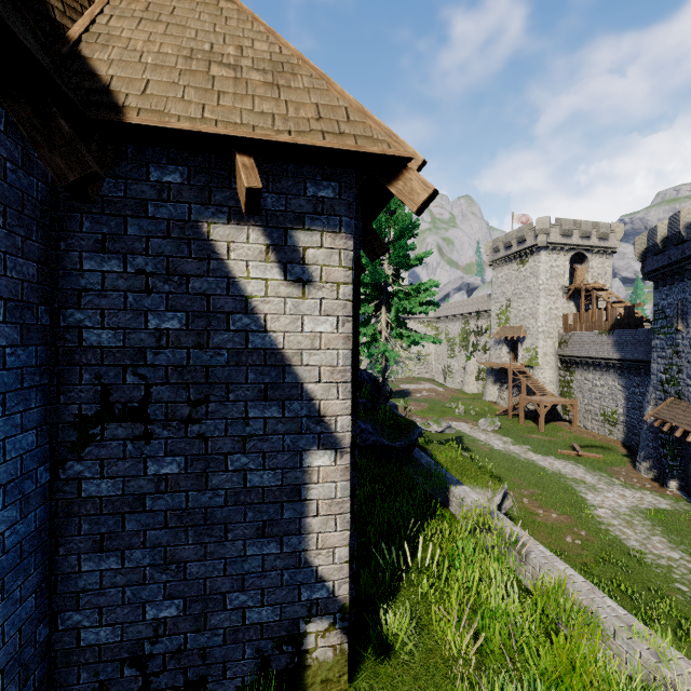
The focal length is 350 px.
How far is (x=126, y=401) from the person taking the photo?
137 inches

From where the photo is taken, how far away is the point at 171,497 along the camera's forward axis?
3.58m

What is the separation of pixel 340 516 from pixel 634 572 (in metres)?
16.9

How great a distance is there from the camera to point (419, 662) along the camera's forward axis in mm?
4422

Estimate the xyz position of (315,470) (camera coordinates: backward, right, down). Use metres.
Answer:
(-3.86, -0.33, 1.39)

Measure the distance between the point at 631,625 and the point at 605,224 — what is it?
4773 cm

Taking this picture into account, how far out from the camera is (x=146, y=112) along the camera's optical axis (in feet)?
10.3

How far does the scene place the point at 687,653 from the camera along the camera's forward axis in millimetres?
10227

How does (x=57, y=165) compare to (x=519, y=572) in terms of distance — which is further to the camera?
(x=519, y=572)

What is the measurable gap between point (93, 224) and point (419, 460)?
11.4 m

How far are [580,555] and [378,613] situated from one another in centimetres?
1461

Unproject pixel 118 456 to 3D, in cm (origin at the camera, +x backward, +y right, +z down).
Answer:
(-348, -229, 112)

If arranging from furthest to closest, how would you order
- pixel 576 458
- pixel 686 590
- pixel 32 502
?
pixel 576 458
pixel 686 590
pixel 32 502

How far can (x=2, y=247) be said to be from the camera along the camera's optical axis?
9.01 ft

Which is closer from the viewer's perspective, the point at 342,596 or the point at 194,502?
the point at 194,502

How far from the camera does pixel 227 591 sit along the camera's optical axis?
146 inches

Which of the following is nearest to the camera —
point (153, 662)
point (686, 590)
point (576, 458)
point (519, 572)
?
point (153, 662)

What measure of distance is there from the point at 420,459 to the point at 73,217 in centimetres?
1122

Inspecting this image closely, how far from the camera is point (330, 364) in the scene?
388cm

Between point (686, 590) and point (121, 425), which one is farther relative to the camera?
point (686, 590)

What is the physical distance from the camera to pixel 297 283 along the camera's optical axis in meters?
3.79

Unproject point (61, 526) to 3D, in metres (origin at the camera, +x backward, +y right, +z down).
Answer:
(-3.40, -2.80, 1.78)

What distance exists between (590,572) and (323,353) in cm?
1673
